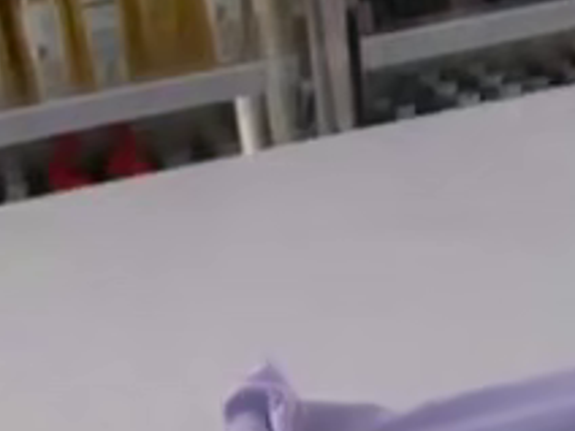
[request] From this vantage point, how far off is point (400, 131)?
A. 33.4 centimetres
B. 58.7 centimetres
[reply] B
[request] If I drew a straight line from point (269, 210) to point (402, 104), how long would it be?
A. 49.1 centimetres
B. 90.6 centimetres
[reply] B
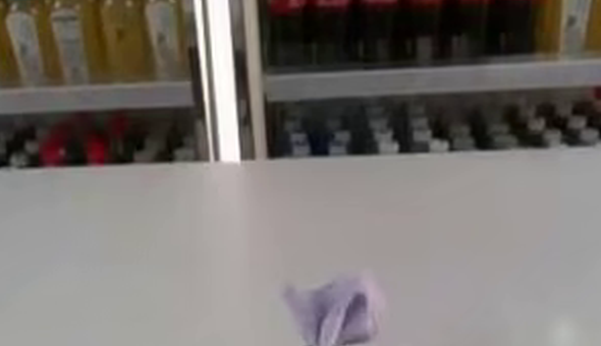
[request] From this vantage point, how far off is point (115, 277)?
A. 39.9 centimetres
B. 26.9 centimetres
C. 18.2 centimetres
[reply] A
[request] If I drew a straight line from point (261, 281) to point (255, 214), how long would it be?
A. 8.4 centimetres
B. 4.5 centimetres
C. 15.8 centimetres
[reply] A
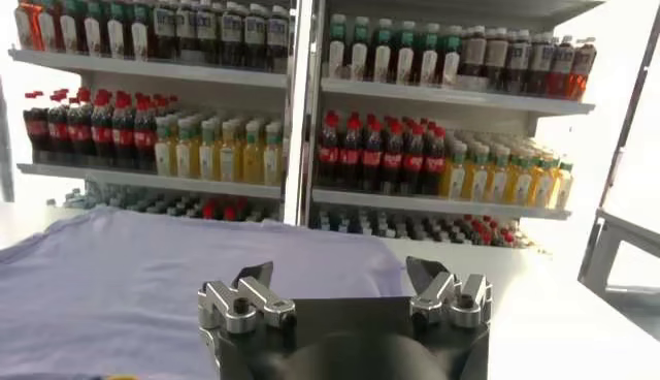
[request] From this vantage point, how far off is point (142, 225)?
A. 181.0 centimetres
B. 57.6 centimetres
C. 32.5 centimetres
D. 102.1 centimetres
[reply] B
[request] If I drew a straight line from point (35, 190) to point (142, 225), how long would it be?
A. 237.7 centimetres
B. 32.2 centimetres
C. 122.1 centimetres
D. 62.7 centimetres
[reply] C
